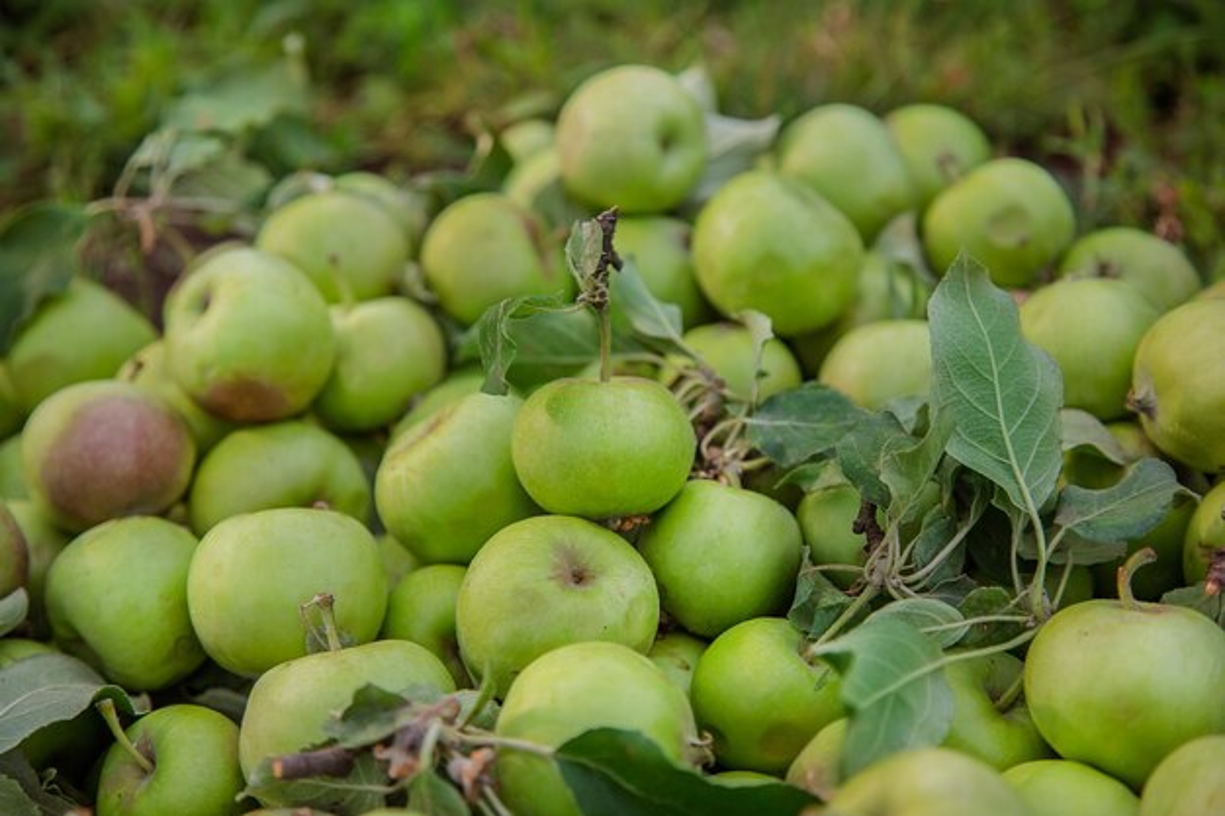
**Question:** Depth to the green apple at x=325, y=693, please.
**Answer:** roughly 22.6 in

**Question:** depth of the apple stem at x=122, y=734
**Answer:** roughly 23.8 in

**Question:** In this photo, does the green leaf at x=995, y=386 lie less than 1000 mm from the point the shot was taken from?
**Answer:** yes

